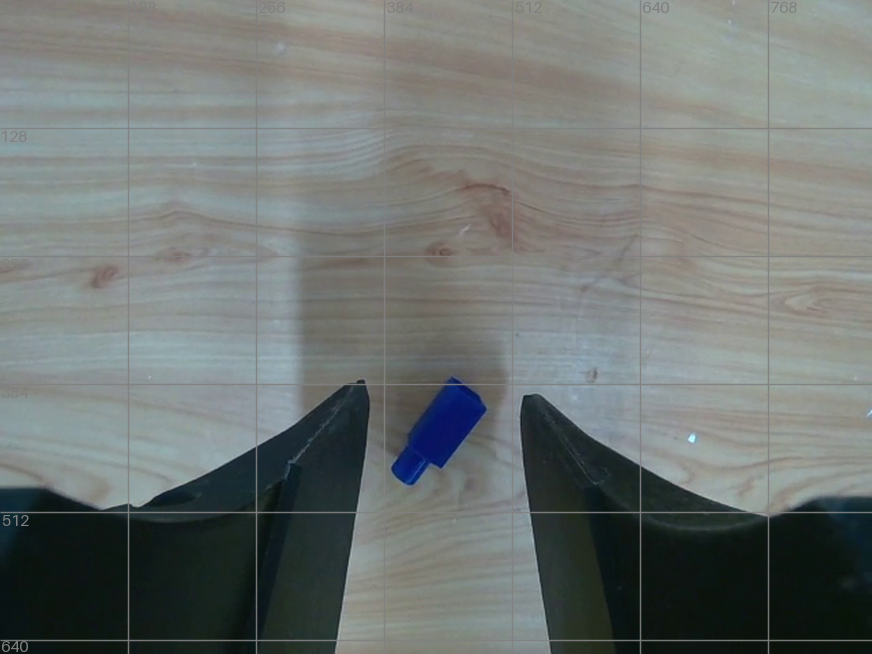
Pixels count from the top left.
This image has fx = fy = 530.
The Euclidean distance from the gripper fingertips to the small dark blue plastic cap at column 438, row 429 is 1.1 cm.
